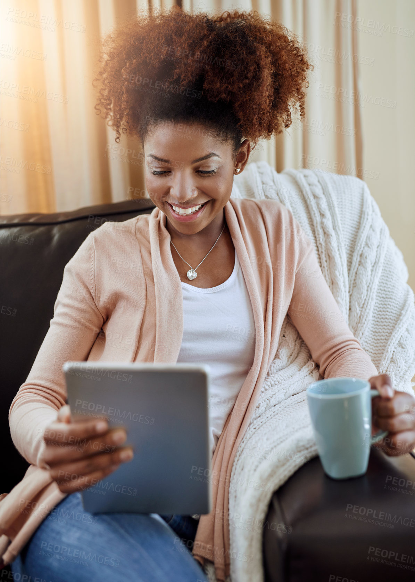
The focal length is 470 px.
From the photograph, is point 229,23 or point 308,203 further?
point 308,203

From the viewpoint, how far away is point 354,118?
1599 millimetres

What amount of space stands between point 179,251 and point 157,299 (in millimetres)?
155

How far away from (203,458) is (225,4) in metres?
1.41

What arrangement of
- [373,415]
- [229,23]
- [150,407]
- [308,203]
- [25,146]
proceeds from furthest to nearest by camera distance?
1. [25,146]
2. [308,203]
3. [229,23]
4. [373,415]
5. [150,407]

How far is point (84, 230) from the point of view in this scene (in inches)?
47.4

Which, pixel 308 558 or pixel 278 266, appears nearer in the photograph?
pixel 308 558

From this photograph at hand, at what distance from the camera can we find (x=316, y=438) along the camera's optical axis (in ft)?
2.19

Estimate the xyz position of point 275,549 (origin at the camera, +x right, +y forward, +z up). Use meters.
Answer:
(0.09, 0.63, -0.35)

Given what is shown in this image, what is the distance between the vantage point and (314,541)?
606 mm

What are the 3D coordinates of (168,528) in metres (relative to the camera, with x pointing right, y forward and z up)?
(-0.06, 0.73, -0.37)

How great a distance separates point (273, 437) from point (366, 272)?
51 centimetres

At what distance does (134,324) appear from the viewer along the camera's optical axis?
93cm

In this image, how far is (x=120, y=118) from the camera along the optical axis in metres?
1.02

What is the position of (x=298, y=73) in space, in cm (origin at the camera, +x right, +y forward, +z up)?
(20, 102, 47)

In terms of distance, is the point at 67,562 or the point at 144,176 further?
the point at 144,176

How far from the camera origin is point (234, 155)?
38.1 inches

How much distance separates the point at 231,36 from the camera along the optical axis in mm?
915

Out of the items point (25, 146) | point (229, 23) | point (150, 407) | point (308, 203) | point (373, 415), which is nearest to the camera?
point (150, 407)

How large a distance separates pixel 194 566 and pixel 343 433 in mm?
295

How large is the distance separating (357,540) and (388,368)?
500 millimetres

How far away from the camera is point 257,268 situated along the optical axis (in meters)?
1.02

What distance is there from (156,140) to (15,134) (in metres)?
0.76
